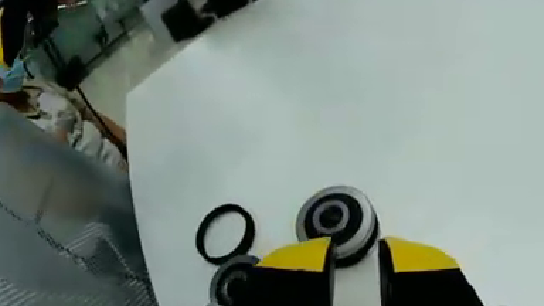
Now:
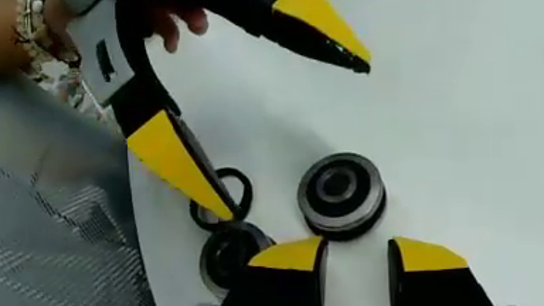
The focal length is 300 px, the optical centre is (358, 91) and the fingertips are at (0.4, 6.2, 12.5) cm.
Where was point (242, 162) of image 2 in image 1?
[243, 197]
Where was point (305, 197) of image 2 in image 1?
[303, 229]
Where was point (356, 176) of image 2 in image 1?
[348, 208]
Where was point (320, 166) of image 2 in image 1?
[316, 200]
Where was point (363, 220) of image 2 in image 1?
[358, 248]
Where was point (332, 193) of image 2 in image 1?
[327, 224]
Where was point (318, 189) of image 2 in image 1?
[314, 221]
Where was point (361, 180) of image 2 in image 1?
[354, 211]
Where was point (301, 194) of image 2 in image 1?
[298, 227]
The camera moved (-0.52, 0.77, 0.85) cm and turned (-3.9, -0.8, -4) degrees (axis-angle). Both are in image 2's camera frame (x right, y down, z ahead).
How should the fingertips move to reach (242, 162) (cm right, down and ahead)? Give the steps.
Same point in image 1: (243, 197)
Lens distortion: too large to triangulate
Depth ≈ 18.6 cm
Right of the camera ≈ -7.7 cm
Down from the camera ≈ 4.7 cm
From the fingertips = (right, down, depth) - fingertips = (-7.7, 4.7, 18.6) - (0.4, 6.2, 12.5) = (-8.1, -1.5, 6.1) cm
Between the fingers? no
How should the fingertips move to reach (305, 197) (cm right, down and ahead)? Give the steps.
Same point in image 1: (303, 229)
Lens distortion: too large to triangulate
Depth ≈ 13.5 cm
Right of the camera ≈ -2.5 cm
Down from the camera ≈ 5.0 cm
From the fingertips = (right, down, depth) - fingertips = (-2.5, 5.0, 13.5) - (0.4, 6.2, 12.5) = (-2.9, -1.2, 1.0) cm
Between the fingers? maybe
